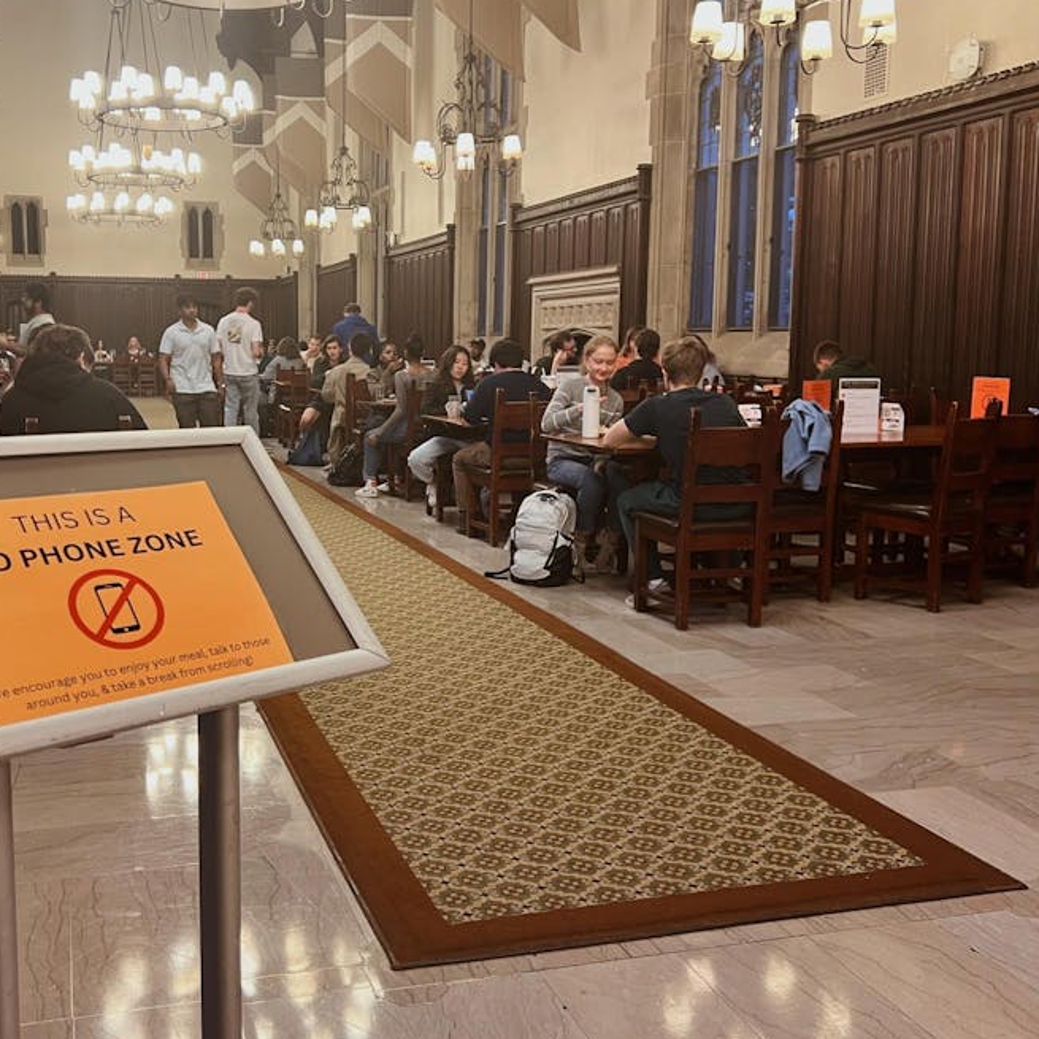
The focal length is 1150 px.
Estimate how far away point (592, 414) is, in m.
5.55
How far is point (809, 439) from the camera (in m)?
5.05
